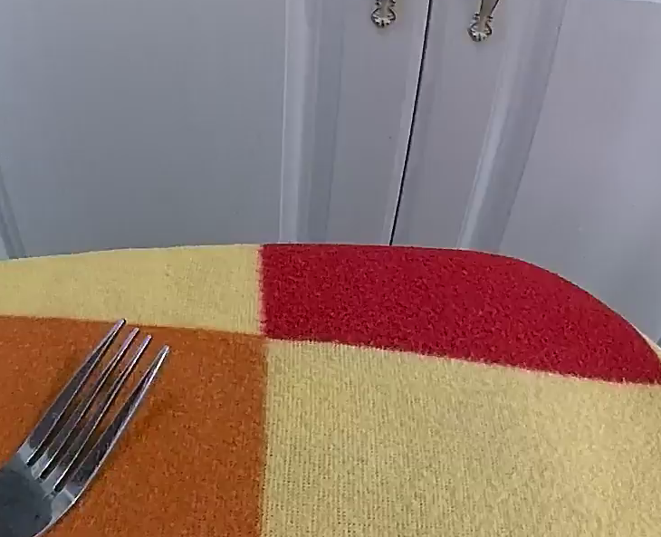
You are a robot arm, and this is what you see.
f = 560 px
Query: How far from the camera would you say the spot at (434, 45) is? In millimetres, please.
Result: 401 mm.
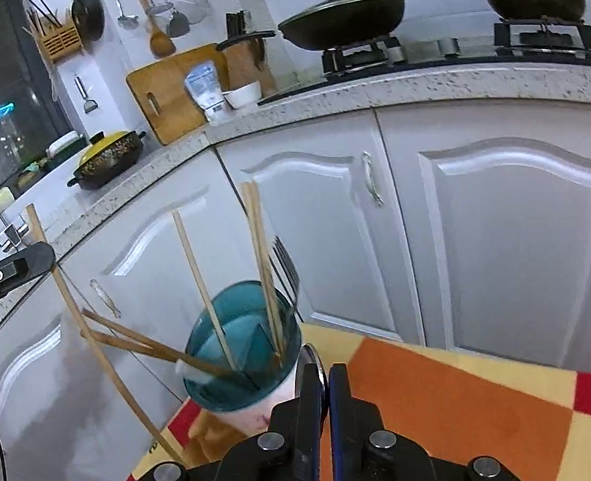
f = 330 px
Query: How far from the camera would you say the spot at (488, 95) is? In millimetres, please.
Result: 356 mm.
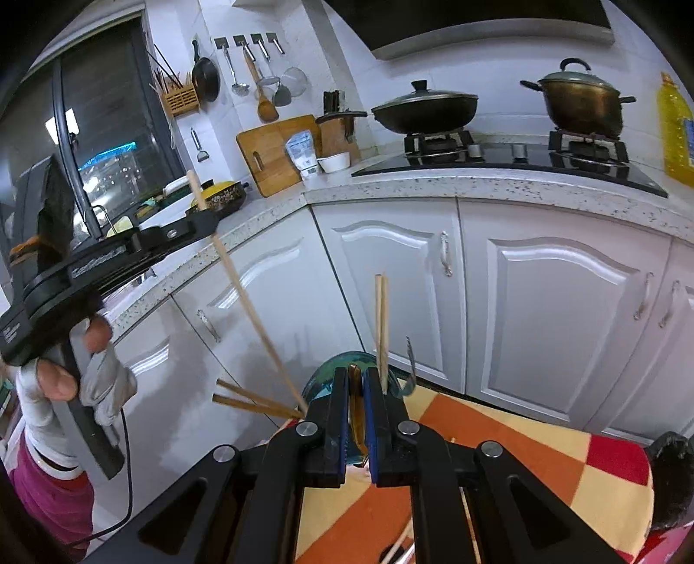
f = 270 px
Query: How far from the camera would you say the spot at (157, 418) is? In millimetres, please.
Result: 540 mm.
